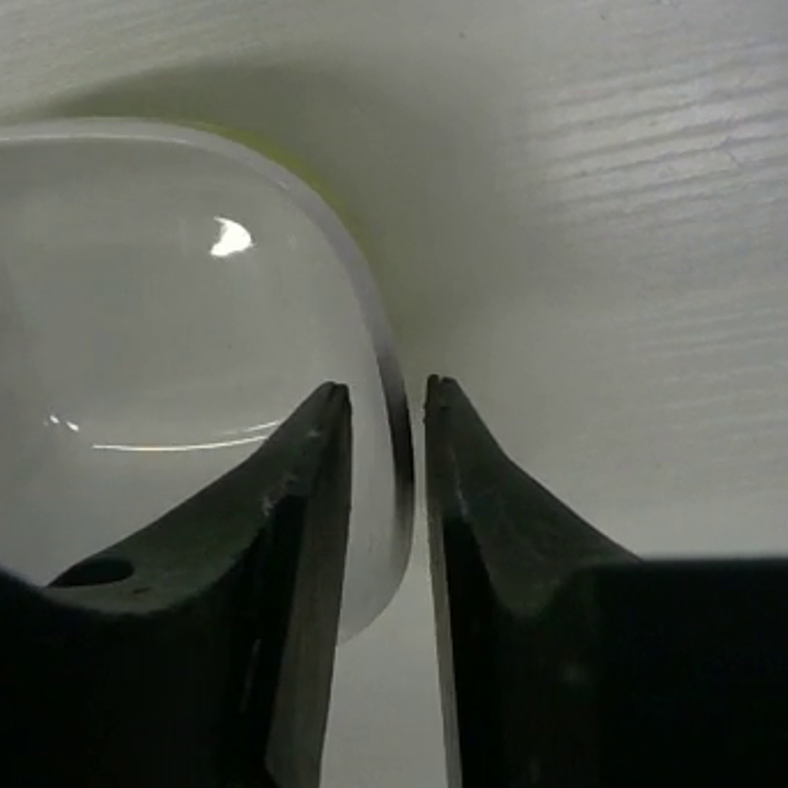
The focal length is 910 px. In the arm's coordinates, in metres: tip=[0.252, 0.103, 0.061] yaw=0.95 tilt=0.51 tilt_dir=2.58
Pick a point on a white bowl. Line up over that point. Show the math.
White bowl: at (26, 334)
Going straight down, the gripper lands at: (402, 307)
Gap right in the picture ≈ -0.077 m
Gap up in the picture ≈ -0.002 m
Picture right, in the arm's axes = (cos(yaw), sin(yaw)) = (cos(0.95), sin(0.95)) = (0.582, 0.813)
Picture up, in the arm's axes = (-sin(yaw), cos(yaw)) = (-0.813, 0.582)
Move = gap right × picture right + gap up × picture up = -0.077 × (0.582, 0.813) + (-0.002) × (-0.813, 0.582) = (-0.043, -0.064) m
New position = tip + move = (0.252, 0.103) + (-0.043, -0.064) = (0.209, 0.039) m
Length of the move = √((-0.043)² + (-0.064)²) = 0.077 m
Already lined up (within 0.02 m)? 0.077 ≥ 0.02, so no
